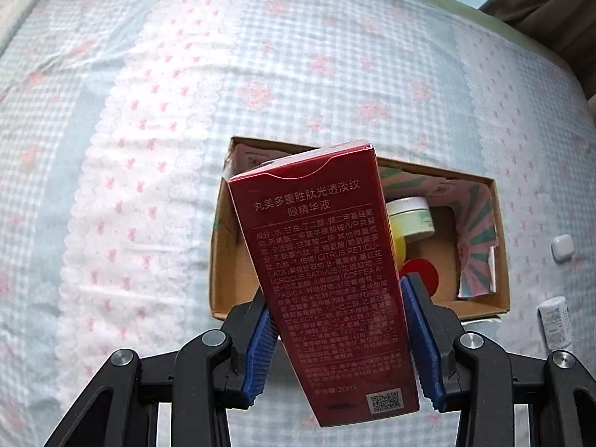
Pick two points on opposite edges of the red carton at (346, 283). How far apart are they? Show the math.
True size ≈ 3.7 cm
Edge pixels: (266, 300), (396, 274)
Size in pixels = √((396 − 266)² + (300 − 274)²) = 133 px
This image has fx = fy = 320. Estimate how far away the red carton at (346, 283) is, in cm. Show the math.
Depth = focal length × true size / size in pixels = 320 × 3.7 / 133 = 8.9 cm
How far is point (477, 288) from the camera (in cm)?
37.1
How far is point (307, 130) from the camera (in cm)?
43.1
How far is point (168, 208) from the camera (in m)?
0.347
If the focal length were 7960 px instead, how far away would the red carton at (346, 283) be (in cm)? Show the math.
Depth = focal length × true size / size in pixels = 7960 × 3.7 / 133 = 221.4 cm
